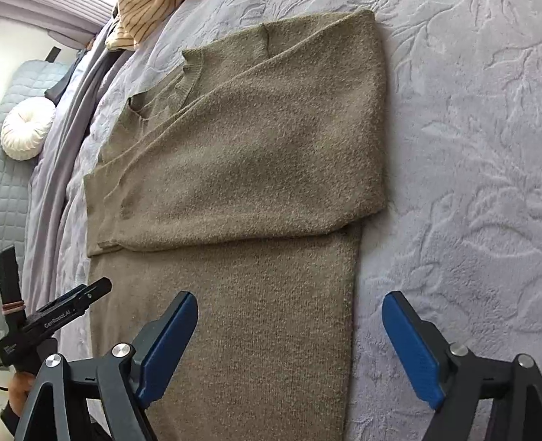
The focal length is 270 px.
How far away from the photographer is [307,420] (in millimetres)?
124

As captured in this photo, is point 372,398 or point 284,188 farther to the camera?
point 284,188

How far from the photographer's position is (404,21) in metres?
0.133

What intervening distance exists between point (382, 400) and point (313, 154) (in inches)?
5.90

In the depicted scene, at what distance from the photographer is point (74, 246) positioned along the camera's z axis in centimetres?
46.4

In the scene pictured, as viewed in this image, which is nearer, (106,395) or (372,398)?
(106,395)

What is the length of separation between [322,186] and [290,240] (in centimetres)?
3.8

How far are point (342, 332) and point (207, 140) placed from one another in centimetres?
18.6

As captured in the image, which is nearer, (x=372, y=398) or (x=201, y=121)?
(x=372, y=398)

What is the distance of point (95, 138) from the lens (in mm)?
498

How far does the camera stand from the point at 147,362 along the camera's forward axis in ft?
0.223

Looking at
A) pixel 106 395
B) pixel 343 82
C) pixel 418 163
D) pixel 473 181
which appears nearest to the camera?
pixel 106 395

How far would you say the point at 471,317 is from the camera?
0.092 m

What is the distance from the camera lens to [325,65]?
0.164m

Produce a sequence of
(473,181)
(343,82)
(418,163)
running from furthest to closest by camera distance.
(343,82), (418,163), (473,181)

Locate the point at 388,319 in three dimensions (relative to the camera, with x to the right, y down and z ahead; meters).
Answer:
(0.049, 0.042, 0.099)

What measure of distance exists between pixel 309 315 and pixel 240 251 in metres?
0.067

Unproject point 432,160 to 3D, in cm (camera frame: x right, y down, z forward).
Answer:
(8.4, -3.2, 11.9)

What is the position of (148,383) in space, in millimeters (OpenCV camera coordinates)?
(-38, 48, 63)

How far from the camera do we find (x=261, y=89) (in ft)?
0.632

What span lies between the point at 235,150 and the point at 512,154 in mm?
183

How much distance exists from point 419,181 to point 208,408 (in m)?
0.217

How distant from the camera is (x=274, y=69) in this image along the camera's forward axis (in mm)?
189
